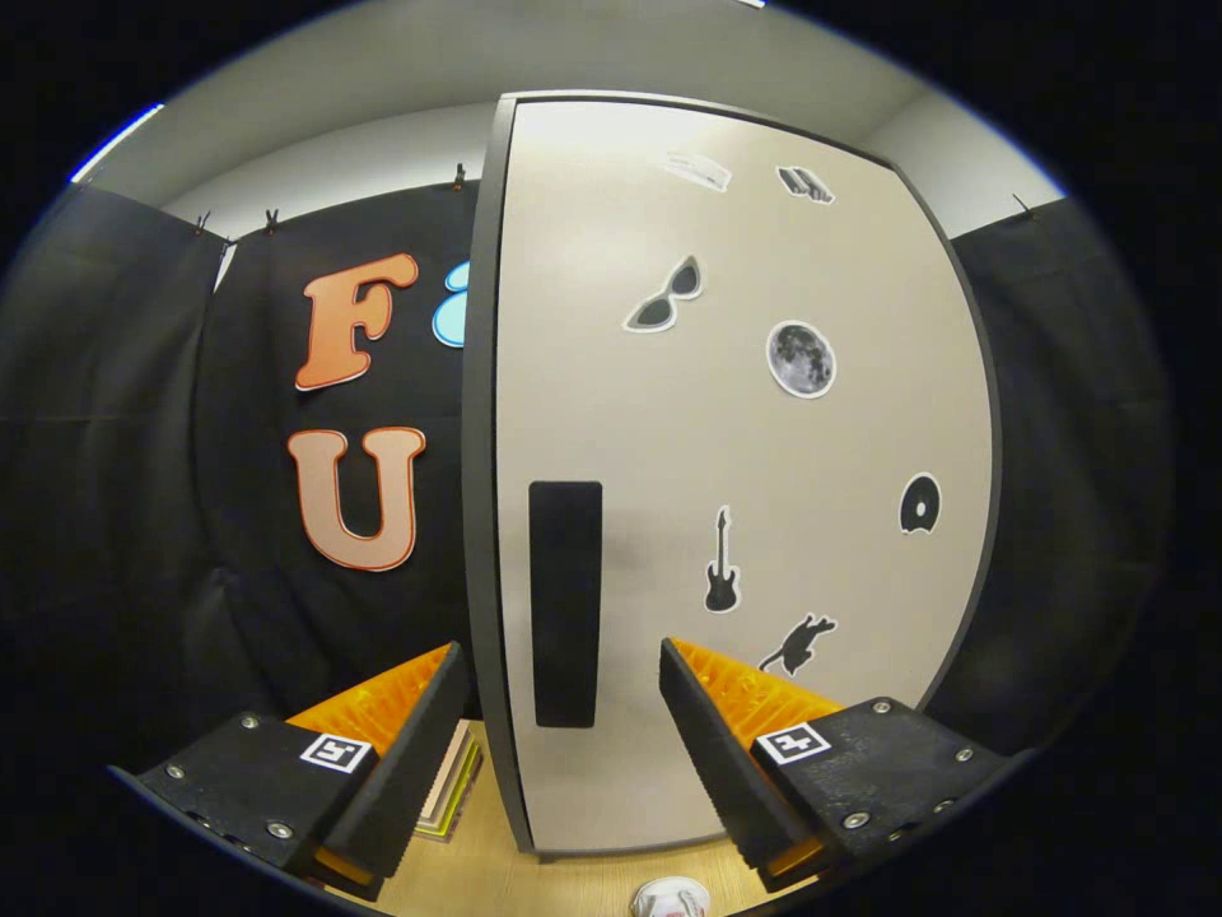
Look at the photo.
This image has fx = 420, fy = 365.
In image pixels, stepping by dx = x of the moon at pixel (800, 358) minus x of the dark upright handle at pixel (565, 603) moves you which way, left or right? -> Right.
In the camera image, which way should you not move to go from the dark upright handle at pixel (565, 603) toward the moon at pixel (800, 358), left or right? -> Left.
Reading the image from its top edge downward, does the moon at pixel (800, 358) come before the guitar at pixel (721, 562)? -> Yes.
